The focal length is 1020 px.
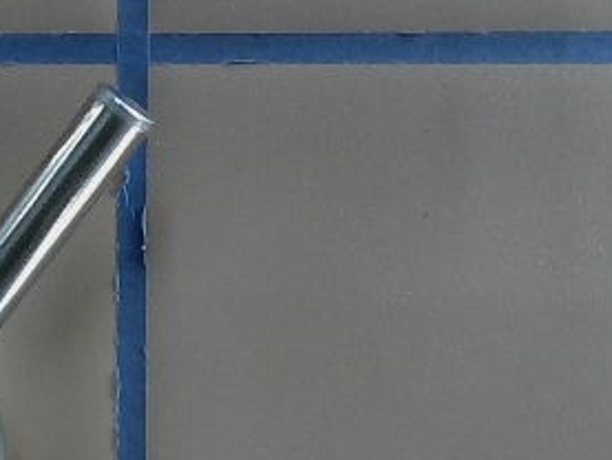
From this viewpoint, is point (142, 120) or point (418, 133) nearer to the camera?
point (142, 120)

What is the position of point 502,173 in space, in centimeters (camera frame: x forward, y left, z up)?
(33.9, -6.3, 1.8)

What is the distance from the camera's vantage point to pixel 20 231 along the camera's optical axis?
280mm

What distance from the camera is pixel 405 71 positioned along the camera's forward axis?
33.6 cm

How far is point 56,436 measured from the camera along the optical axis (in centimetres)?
33.3

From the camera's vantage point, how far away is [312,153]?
0.34 meters

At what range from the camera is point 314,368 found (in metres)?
0.34

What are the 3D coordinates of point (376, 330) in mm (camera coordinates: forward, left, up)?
(338, -23, -33)

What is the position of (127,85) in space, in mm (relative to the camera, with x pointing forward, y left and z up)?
(331, 58, 47)

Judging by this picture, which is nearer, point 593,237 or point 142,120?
point 142,120

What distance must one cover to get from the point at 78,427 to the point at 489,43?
0.604 feet

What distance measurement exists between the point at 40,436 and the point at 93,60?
0.13m

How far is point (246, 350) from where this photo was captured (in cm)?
33.6

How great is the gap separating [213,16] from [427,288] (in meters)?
0.11

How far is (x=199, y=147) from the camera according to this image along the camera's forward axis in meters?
0.33

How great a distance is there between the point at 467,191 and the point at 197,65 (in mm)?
97

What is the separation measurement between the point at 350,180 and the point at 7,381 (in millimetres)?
131

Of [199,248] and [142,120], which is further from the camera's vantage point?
[199,248]

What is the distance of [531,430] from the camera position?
34.2 cm

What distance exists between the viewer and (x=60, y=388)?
1.092 ft

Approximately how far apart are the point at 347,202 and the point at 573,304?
0.264 feet
